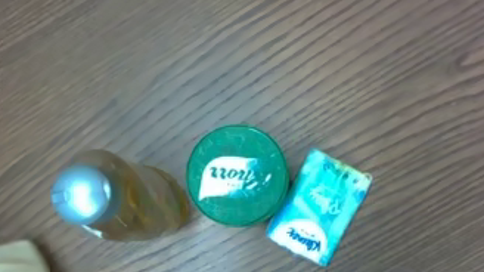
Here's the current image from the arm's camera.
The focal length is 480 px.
The green-lidded jar measures 64 millimetres across.
The depth of the green-lidded jar is 299 millimetres.
The camera is separated from the teal wipes packet by 352 millimetres.
From the green-lidded jar at pixel (x=236, y=172) to the teal wipes packet at pixel (x=307, y=226) it is 86 millimetres.
